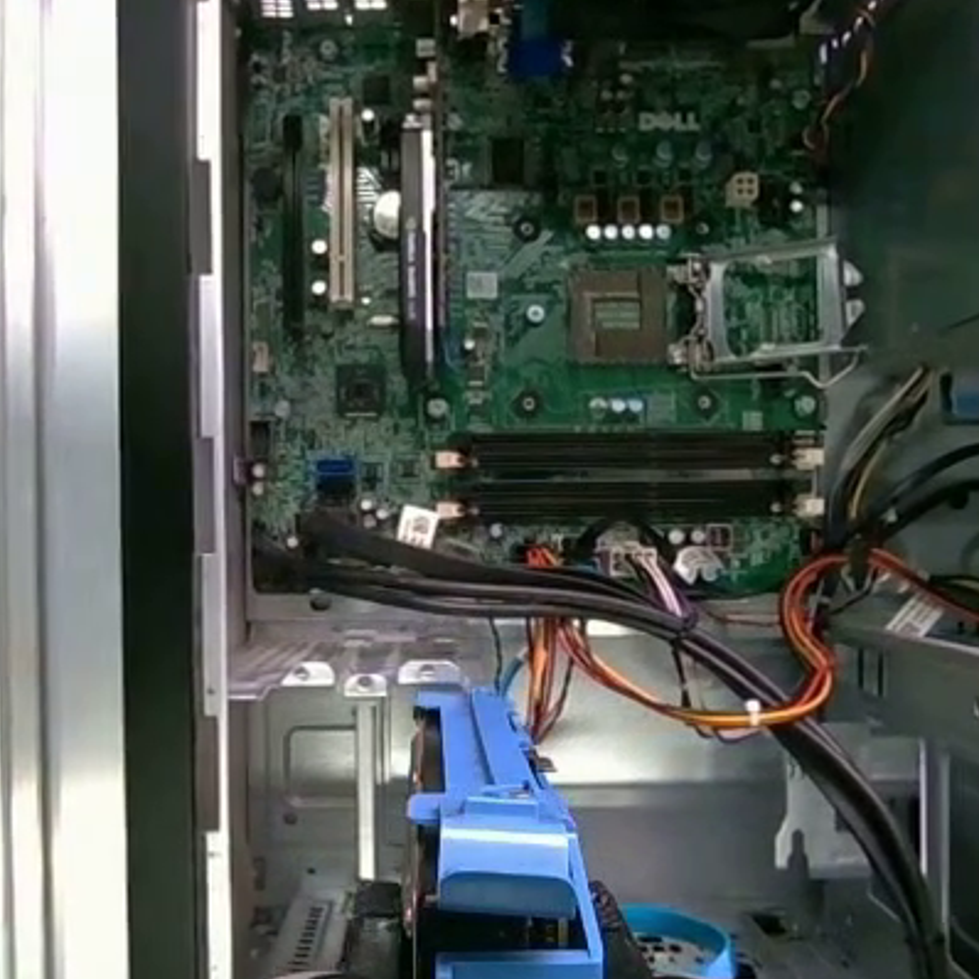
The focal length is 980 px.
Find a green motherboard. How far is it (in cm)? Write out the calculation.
Location: (586, 178)
Edge pixels: (532, 78), (535, 540)
Size in pixels = √((535 - 532)² + (540 - 78)²) = 462 px
Actual size ≈ 19.9 cm
Depth = focal length × actual size / size in pixels = 980 × 19.9 / 462 = 42.2 cm
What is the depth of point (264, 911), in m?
0.420
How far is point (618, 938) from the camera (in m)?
0.132
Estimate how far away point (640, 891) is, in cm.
43.3
